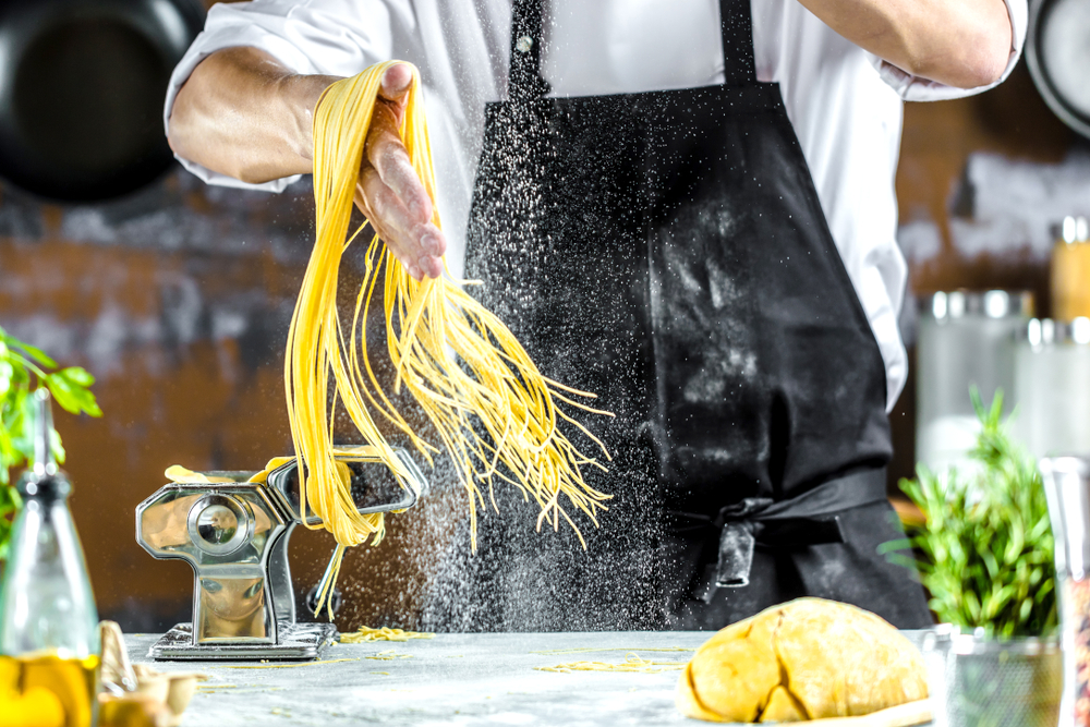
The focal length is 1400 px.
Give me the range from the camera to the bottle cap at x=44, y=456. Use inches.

39.1

